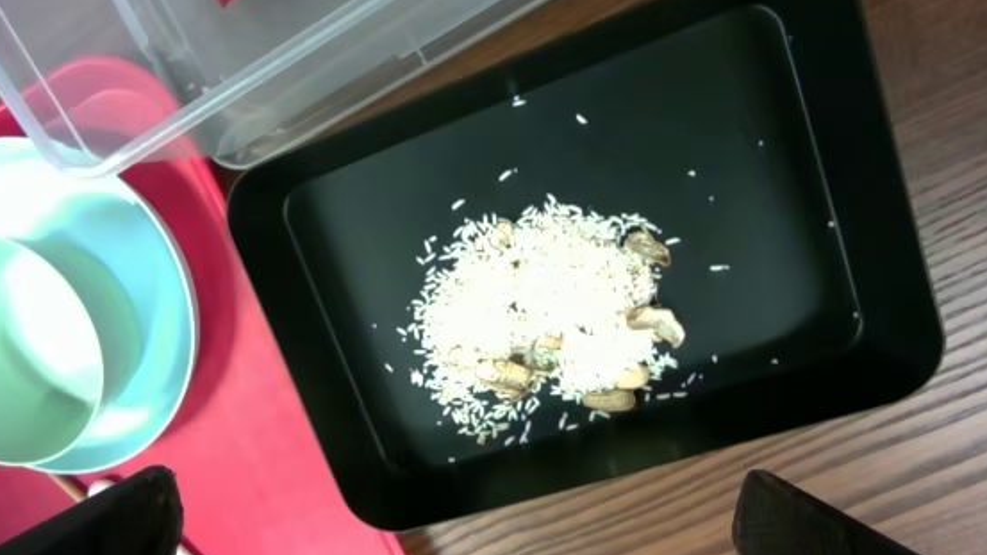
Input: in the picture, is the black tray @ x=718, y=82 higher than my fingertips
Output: yes
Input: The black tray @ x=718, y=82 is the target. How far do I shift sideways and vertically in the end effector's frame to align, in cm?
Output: right by 11.5, up by 4.6
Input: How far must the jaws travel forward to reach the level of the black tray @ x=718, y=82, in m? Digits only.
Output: 0.200
